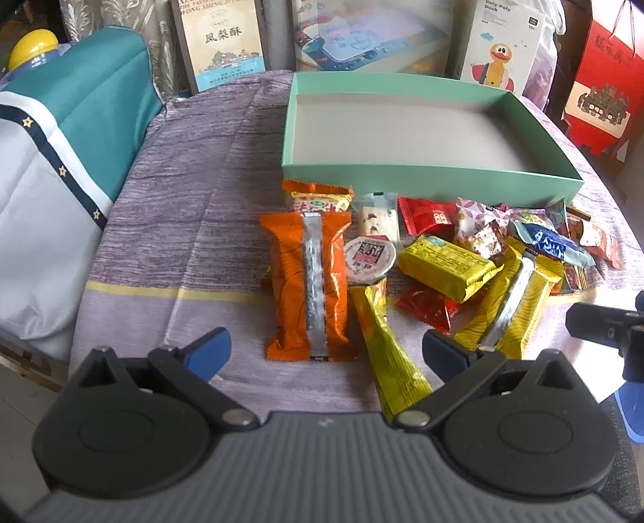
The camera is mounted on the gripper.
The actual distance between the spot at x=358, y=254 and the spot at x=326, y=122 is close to 9 inches.
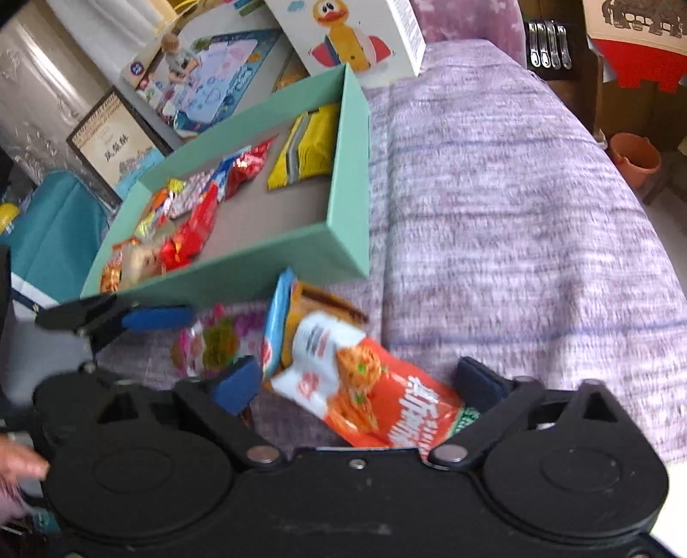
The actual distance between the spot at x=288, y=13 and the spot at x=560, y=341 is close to 17 inches.
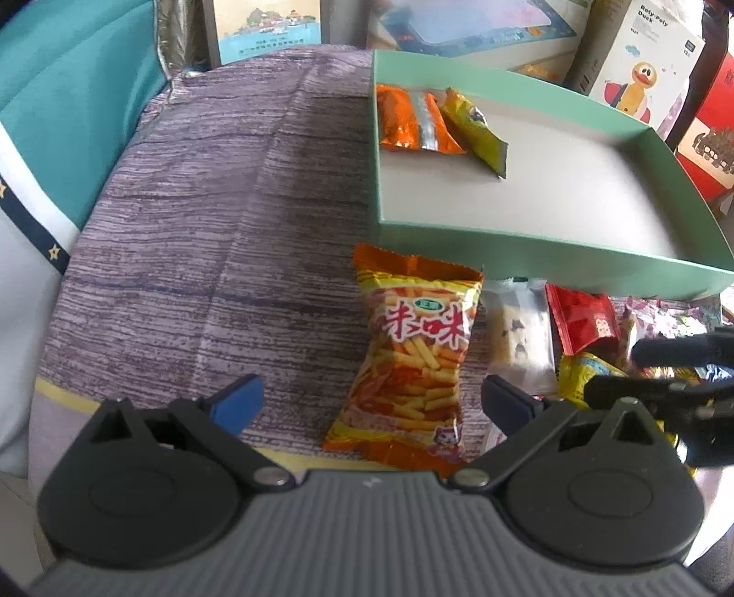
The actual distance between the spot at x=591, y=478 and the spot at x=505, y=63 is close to 21 inches.
